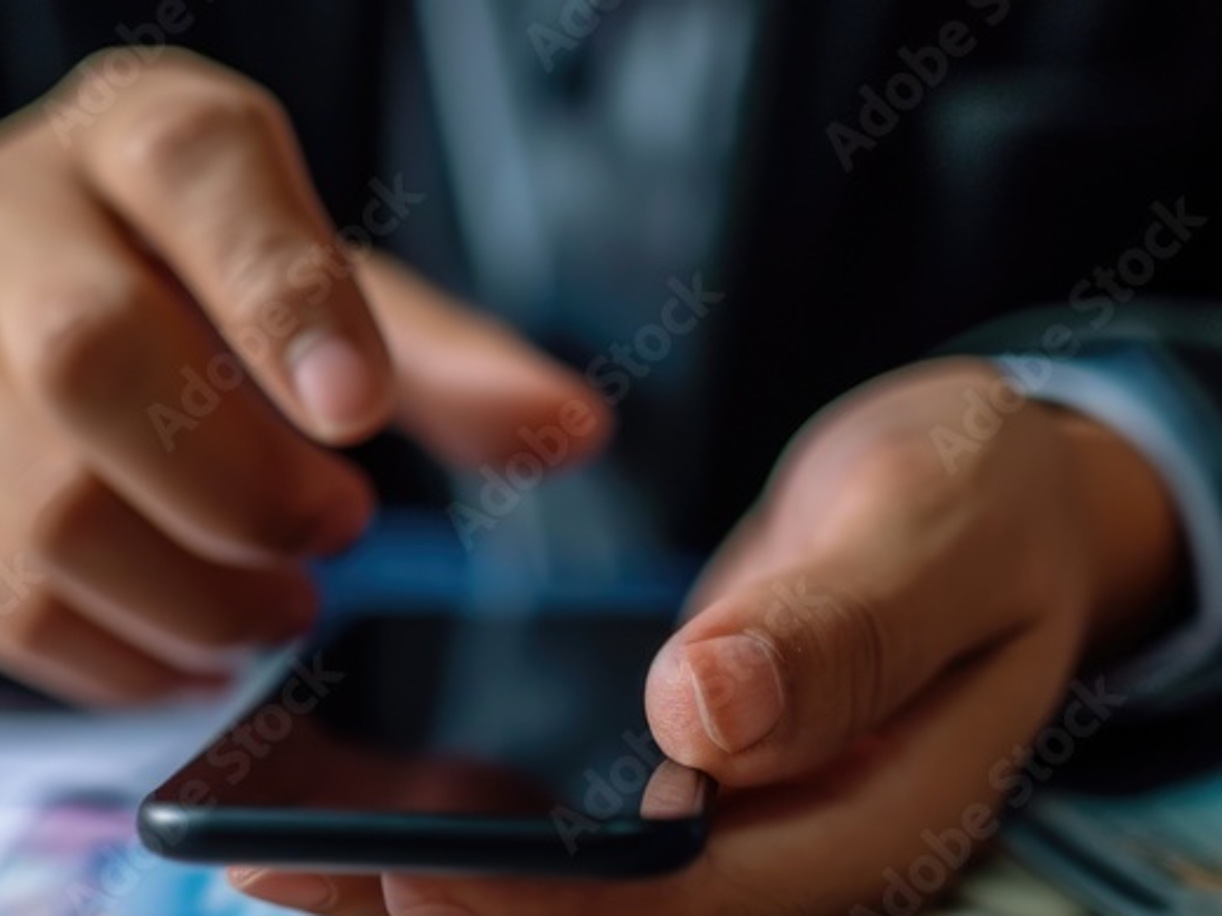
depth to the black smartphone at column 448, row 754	29.7 cm
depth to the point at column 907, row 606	28.4 cm
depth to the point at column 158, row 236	32.4 cm
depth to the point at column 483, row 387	37.7 cm
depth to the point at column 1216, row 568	35.5 cm
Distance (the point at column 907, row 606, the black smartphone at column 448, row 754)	5.6 cm
